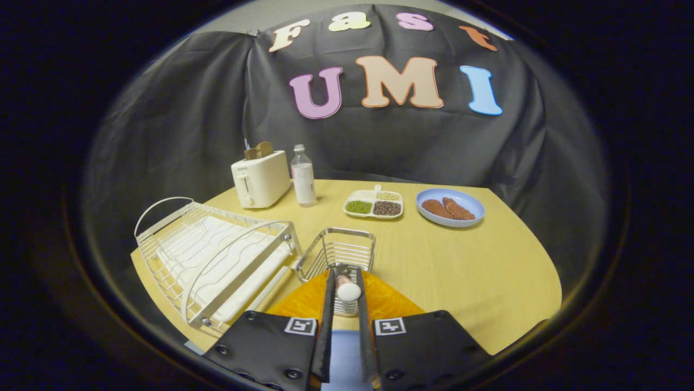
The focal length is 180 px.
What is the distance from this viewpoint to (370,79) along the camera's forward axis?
0.61m

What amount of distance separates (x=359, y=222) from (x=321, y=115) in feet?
2.12

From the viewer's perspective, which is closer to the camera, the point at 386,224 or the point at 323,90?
the point at 386,224

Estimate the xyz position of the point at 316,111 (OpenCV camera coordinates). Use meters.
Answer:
(-0.162, -0.511, 0.751)

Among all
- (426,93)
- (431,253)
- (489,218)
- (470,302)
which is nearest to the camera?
(470,302)

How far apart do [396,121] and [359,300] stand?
2.542 feet

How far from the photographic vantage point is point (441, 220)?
0.37m

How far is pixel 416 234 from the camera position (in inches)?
14.48

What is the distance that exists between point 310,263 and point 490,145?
2.787 feet

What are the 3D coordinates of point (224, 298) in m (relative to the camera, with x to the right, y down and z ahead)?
(-0.146, 0.127, 0.136)

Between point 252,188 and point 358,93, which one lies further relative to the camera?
point 358,93

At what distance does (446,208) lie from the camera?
16.79 inches

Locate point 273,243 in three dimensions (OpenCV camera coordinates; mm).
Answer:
(-112, 68, 239)

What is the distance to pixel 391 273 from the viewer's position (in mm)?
279

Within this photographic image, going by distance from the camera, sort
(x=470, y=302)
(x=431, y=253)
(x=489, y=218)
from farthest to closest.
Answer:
(x=489, y=218) → (x=431, y=253) → (x=470, y=302)

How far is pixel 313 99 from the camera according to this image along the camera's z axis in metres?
0.72

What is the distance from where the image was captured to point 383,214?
433mm

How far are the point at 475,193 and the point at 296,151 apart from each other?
611 millimetres

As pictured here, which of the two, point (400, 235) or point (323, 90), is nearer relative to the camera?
point (400, 235)

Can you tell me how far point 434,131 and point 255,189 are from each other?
73.4cm

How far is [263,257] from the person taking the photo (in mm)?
216

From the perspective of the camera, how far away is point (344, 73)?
620 mm

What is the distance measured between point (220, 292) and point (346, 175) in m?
0.79
